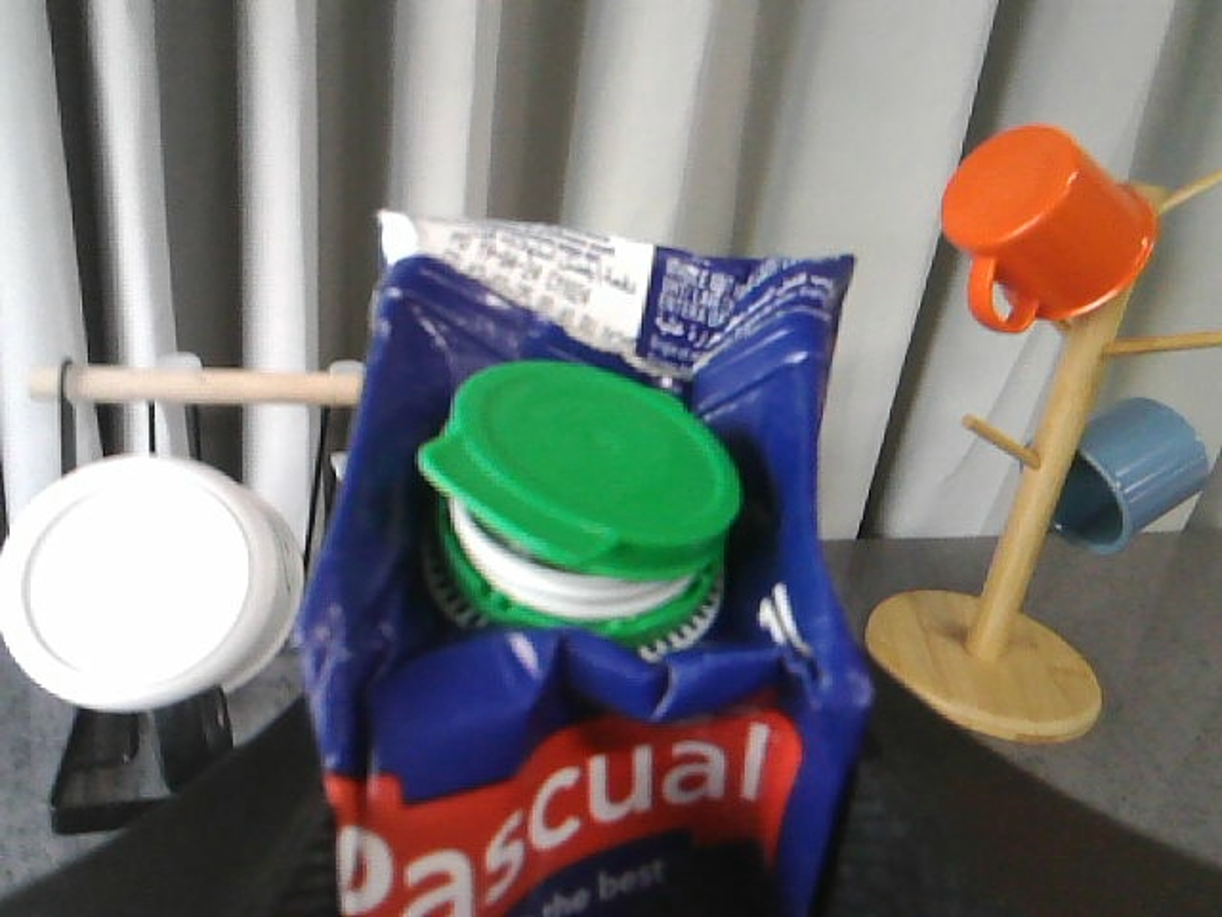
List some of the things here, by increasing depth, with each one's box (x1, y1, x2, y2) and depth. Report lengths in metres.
white plate: [0, 457, 304, 711], 0.309 m
orange mug: [941, 124, 1159, 332], 0.410 m
blue mug: [1052, 397, 1211, 554], 0.505 m
wooden mug tree: [865, 172, 1222, 743], 0.549 m

